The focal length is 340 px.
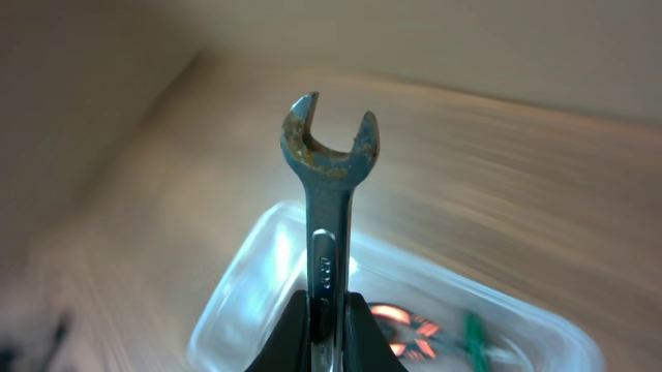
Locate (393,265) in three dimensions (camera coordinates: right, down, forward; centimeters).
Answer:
(7.8, 9.6, 40.1)

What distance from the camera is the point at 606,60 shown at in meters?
0.331

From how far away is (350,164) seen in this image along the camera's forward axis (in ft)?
0.252

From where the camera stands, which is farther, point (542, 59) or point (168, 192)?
point (168, 192)

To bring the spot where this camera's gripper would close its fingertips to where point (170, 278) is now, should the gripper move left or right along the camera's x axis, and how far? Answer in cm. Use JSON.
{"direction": "left", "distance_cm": 25.1}

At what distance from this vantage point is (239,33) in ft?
2.333

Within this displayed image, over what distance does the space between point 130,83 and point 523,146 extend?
2.707 ft

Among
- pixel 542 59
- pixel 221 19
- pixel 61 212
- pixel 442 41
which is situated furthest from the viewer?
pixel 61 212

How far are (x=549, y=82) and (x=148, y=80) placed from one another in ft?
2.718

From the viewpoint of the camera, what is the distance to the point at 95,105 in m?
0.752

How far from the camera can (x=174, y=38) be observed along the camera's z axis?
0.824 meters

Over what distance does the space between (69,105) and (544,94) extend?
881 millimetres

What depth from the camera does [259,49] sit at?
71.8cm

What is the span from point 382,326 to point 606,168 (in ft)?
0.981

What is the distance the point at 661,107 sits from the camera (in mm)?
342

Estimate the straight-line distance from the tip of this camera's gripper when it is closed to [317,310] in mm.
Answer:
8

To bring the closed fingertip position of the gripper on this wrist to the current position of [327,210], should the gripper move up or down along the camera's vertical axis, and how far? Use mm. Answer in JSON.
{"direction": "up", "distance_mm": 29}

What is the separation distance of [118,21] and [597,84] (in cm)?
87.4

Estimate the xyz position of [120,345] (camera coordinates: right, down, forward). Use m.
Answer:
(-0.314, 0.244, 0.503)

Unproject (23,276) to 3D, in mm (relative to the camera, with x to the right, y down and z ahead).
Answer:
(-634, 191, 692)

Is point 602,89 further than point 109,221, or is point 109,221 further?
point 109,221

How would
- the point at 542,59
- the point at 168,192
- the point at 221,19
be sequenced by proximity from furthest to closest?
the point at 221,19 → the point at 168,192 → the point at 542,59

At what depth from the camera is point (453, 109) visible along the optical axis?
1.572ft

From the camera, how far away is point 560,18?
0.322 meters

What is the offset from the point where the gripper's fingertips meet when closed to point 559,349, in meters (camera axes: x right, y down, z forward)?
(0.212, 0.116, 0.209)

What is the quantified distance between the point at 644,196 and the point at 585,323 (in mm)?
146

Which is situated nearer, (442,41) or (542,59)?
(542,59)
